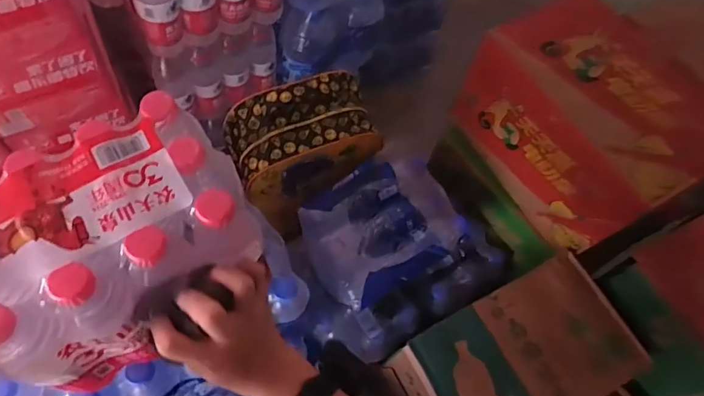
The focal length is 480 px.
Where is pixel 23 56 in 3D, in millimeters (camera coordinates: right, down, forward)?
(-625, -271, 868)

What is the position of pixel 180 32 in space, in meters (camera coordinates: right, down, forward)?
(-0.389, -0.375, 1.049)

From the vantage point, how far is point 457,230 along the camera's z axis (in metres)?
0.79

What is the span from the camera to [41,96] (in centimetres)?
95.5

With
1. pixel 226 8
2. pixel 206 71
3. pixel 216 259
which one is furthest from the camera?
pixel 206 71

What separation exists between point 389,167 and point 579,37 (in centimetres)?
33.5

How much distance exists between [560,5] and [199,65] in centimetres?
84.1

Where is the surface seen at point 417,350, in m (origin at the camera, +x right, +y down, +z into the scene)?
(0.090, 0.213, 0.680)

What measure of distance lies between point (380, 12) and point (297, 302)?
928 mm

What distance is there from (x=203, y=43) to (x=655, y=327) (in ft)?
3.51

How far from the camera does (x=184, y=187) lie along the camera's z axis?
39.7 cm

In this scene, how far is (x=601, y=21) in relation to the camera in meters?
0.71

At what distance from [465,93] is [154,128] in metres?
0.54

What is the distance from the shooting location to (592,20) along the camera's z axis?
701 millimetres

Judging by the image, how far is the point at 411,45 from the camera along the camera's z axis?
1697 mm

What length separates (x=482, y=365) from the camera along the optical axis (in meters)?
0.69

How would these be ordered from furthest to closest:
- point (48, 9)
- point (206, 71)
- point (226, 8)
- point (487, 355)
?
1. point (206, 71)
2. point (226, 8)
3. point (48, 9)
4. point (487, 355)

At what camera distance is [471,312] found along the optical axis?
2.365 ft

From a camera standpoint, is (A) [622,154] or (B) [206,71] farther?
(B) [206,71]

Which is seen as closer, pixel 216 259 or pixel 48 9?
pixel 216 259

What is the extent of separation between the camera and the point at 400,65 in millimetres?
1773

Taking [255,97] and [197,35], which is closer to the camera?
[255,97]

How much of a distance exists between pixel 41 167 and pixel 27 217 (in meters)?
0.05
